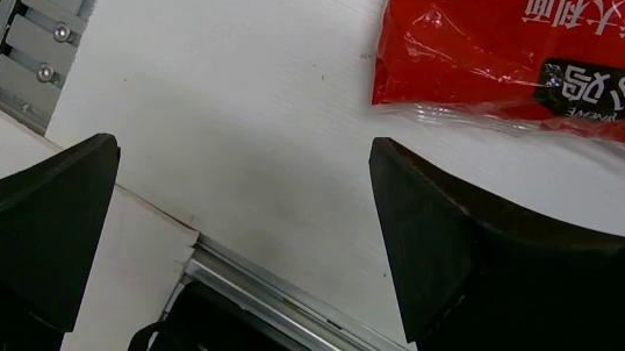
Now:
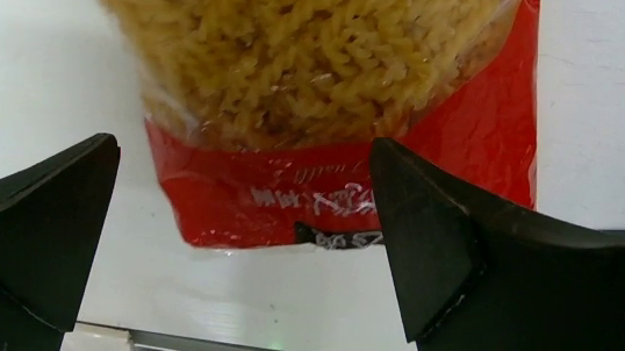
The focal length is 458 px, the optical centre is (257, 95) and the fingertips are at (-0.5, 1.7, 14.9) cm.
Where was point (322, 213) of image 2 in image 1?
[605, 32]
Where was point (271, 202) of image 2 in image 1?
[544, 15]
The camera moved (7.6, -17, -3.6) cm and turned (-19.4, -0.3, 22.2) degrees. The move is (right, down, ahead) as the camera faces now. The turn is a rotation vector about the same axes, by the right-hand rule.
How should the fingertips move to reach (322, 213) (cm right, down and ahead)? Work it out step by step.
Same point in image 1: (605, 32)
Lens distortion: small
Without the rotation = (605, 32) rotated by (19.4, 0.3, -22.2) degrees = (578, -297)
Shift in y = -297 - 213 = -510 px
Pixels from centre = -297 - 95 = -392 px
Depth = (focal length · move down - pixels from centre · move ahead) / shift = (458 · (-17) - (-392) · (-3.6)) / (-510) = (-7786 - 1411.2) / (-510) = -9197.2 / (-510) = 18.0 cm
Right of the camera = (x - centre x) · depth / focal length = (322 - 257) · 18.0 / 458 = 2.6 cm
Down from the camera = (y - centre y) · depth / focal length = (213 - 95) · 18.0 / 458 = 4.6 cm
Offset = (right, down, depth) - fingertips = (2.6, 4.6, 18.0) - (-0.5, 1.7, 14.9) = (3.1, 2.9, 3.1) cm
Would the fingertips close on that exact spot? no
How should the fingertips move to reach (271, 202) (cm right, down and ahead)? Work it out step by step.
Same point in image 1: (544, 15)
Lens distortion: small
Without the rotation = (544, 15) rotated by (19.4, 0.3, -22.2) degrees = (505, -289)
Shift in y = -289 - 202 = -491 px
Pixels from centre = -289 - 95 = -384 px
Depth = (focal length · move down - pixels from centre · move ahead) / shift = (458 · (-17) - (-384) · (-3.6)) / (-491) = (-7786 - 1382.4) / (-491) = -9168.4 / (-491) = 18.7 cm
Right of the camera = (x - centre x) · depth / focal length = (271 - 257) · 18.7 / 458 = 0.6 cm
Down from the camera = (y - centre y) · depth / focal length = (202 - 95) · 18.7 / 458 = 4.4 cm
Offset = (right, down, depth) - fingertips = (0.6, 4.4, 18.7) - (-0.5, 1.7, 14.9) = (1.1, 2.7, 3.8) cm
Would the fingertips close on that exact spot? no
